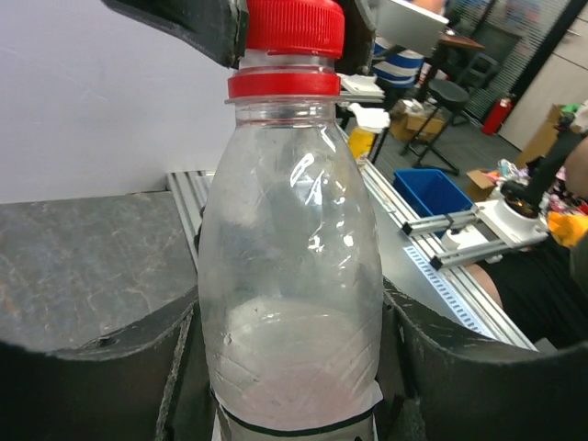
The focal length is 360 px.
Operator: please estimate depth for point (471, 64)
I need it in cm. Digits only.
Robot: 296.3
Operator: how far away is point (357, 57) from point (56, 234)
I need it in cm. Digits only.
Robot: 69.9
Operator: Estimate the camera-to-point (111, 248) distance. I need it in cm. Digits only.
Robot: 64.1
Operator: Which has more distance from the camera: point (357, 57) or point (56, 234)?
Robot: point (56, 234)
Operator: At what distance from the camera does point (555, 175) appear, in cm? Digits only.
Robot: 85.5
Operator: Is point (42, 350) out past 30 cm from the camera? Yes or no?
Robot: yes
